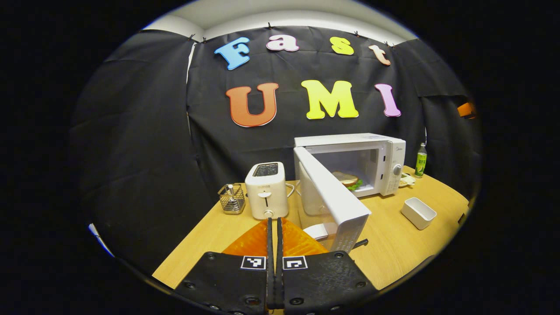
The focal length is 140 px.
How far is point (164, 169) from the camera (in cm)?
51.6
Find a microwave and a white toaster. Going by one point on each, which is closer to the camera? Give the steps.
Microwave: pixel (364, 155), depth ≈ 47.2 cm
White toaster: pixel (265, 180), depth ≈ 37.5 cm
Depths: 37.5 < 47.2
Answer: white toaster
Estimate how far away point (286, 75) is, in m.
0.681
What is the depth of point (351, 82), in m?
0.678
